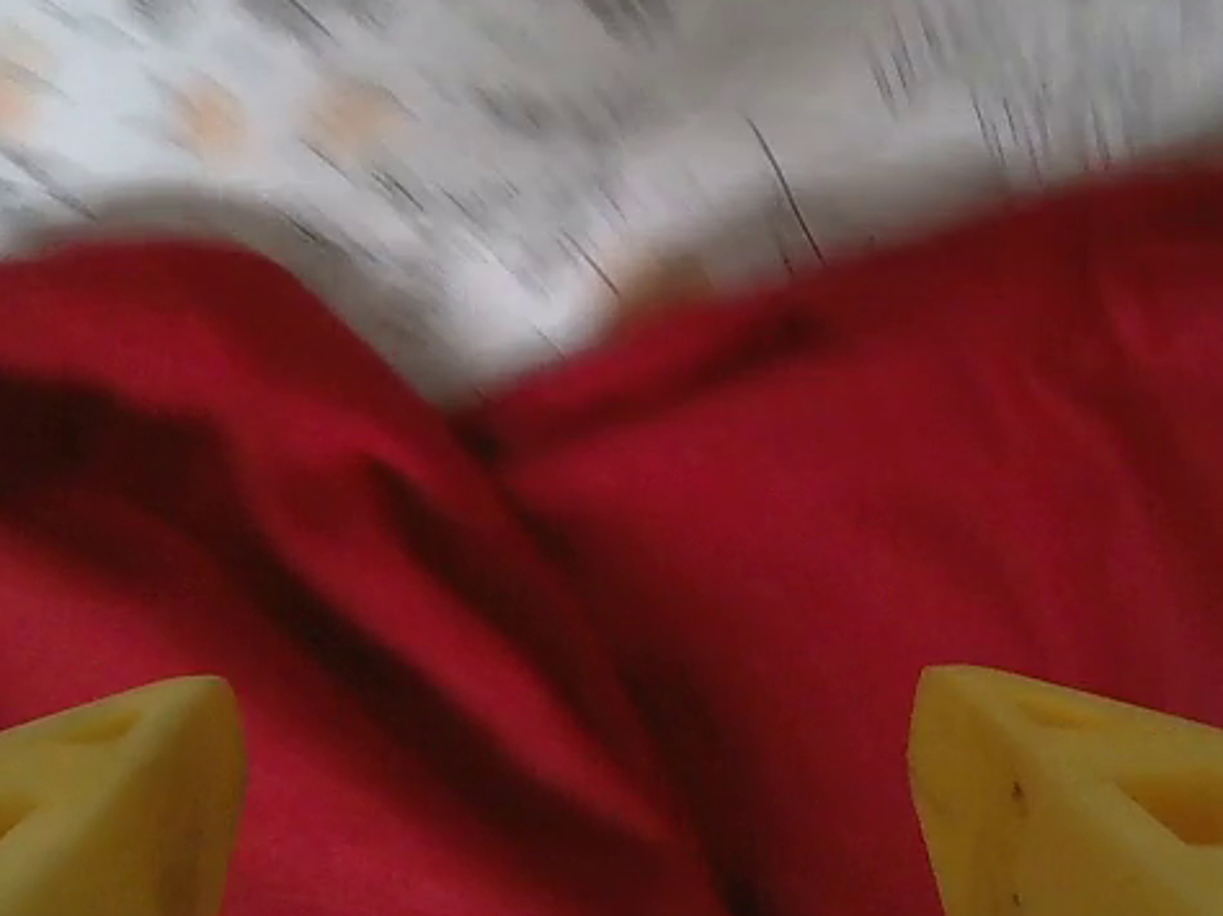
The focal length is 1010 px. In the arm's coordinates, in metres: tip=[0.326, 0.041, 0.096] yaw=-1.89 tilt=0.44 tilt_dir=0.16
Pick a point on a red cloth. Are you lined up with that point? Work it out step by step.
Red cloth: at (576, 651)
Spot straight below the gripper: (672, 515)
Offset right in the picture ≈ -0.014 m
Offset up in the picture ≈ -0.021 m
Picture right, in the arm's axes = (cos(yaw), sin(yaw)) = (cos(-1.89), sin(-1.89)) = (-0.314, -0.949)
Picture up, in the arm's axes = (-sin(yaw), cos(yaw)) = (0.949, -0.314)
Move = offset right × picture right + offset up × picture up = -0.014 × (-0.314, -0.949) + (-0.021) × (0.949, -0.314) = (-0.016, 0.020) m
New position = tip + move = (0.326, 0.041) + (-0.016, 0.020) = (0.310, 0.061) m
Distance to move = √((-0.016)² + 0.020²) = 0.026 m
Lined up (within 0.02 m)? 0.026 ≥ 0.02, so no
